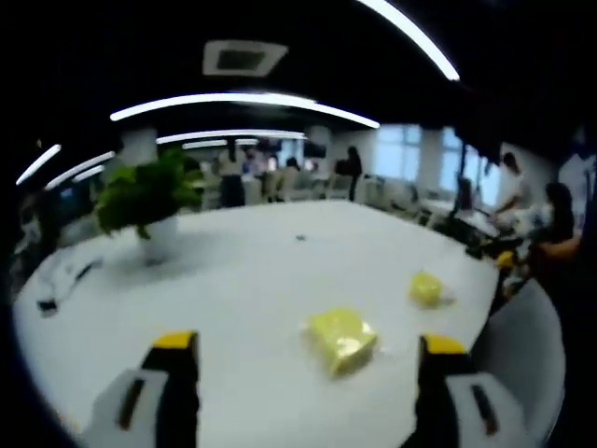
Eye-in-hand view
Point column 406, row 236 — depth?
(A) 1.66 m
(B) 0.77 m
(B)
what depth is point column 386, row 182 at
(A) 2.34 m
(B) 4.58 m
(B)
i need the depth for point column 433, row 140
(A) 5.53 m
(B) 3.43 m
(B)
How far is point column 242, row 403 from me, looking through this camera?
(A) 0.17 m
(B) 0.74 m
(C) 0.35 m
(A)
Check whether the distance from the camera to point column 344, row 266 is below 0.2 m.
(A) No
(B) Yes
(A)
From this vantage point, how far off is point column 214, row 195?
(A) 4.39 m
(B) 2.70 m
(B)
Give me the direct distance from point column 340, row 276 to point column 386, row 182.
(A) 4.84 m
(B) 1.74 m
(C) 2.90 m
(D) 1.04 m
(A)
